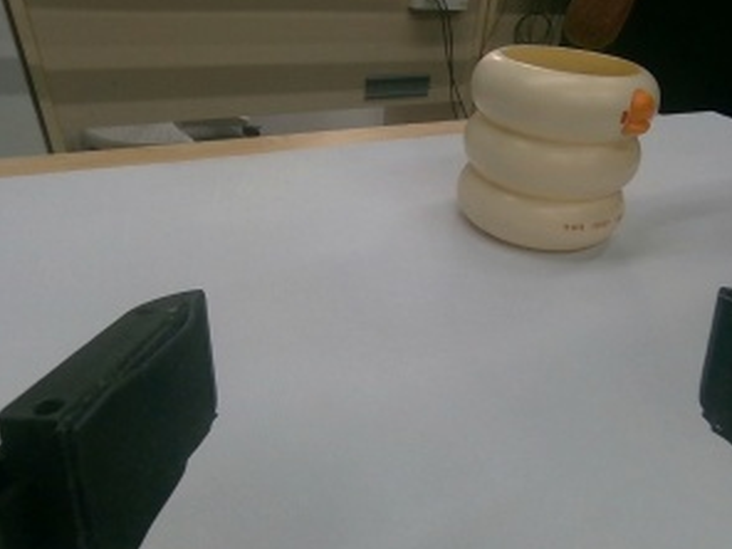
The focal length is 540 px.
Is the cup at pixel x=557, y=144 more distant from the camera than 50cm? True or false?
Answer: False.
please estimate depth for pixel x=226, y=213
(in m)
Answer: Roughly 0.330m from the viewpoint.
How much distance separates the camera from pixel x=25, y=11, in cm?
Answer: The depth is 114.2cm.
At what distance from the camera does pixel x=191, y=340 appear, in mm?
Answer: 85mm.
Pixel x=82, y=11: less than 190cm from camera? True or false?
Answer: True.
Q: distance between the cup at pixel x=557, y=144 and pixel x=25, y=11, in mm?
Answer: 1268mm or so.
